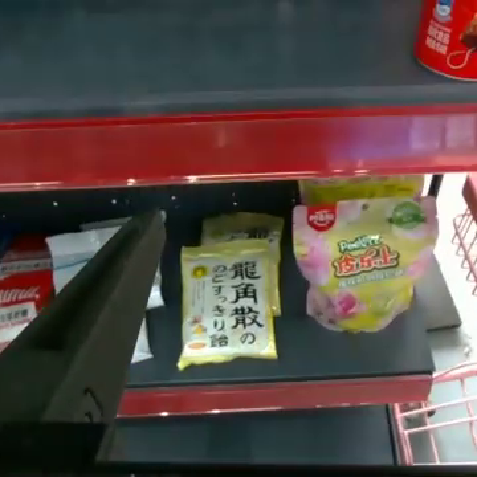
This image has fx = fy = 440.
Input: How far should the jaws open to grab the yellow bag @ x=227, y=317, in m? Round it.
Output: 0.12 metres
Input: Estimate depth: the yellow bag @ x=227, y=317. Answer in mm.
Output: 597 millimetres
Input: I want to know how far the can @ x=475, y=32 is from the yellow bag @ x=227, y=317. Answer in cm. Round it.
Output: 47 centimetres
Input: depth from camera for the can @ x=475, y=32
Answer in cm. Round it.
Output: 23 centimetres
